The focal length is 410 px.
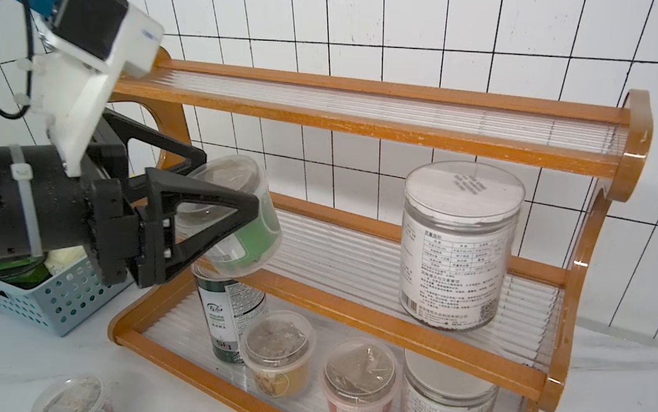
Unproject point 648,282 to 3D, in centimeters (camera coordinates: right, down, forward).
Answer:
(40.3, 9.0, 48.7)

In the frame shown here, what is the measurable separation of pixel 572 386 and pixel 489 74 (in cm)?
35.2

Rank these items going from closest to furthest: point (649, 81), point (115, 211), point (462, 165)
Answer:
point (115, 211) → point (462, 165) → point (649, 81)

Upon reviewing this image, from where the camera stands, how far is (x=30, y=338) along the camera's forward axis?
55.6 centimetres

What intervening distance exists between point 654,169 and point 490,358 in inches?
12.85

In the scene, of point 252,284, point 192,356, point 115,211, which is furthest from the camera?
point 192,356

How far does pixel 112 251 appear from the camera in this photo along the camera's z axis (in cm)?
24.1

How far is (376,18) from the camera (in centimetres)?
53.4

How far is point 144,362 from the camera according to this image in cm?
50.7

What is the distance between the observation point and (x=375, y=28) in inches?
21.26

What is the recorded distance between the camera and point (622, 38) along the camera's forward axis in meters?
0.422

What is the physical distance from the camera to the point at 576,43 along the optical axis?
1.456 feet

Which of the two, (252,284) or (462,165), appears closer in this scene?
(462,165)

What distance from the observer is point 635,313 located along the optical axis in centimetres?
50.8

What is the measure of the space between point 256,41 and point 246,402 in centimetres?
46.5

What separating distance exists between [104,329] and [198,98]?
37.8 cm

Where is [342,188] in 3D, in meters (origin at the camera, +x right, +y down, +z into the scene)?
(0.022, -0.022, 0.658)

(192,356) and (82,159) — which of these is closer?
(82,159)

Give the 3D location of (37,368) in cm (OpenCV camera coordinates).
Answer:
(-37.1, 19.5, 50.9)

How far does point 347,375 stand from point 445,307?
0.133 m

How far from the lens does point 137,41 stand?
243 millimetres

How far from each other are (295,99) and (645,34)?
0.352 m

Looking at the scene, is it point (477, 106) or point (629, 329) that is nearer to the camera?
point (477, 106)
